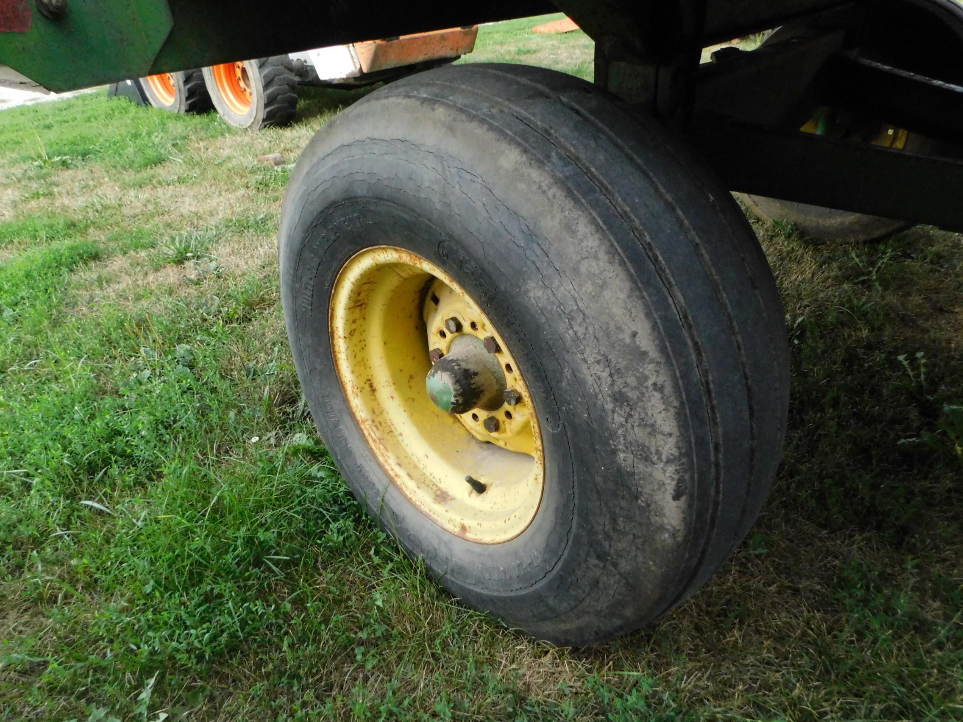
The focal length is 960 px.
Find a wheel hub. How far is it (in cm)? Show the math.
Location: (466, 379)
Opposite edges: (430, 398), (498, 362)
Apparent span = √((498 - 430)² + (398 - 362)²) = 77 px
Physical span ≈ 10.0 cm
Depth = focal length · physical span / apparent span = 960 · 10.0 / 77 = 124.7 cm
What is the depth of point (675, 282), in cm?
100.8
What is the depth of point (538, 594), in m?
1.183
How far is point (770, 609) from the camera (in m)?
1.292
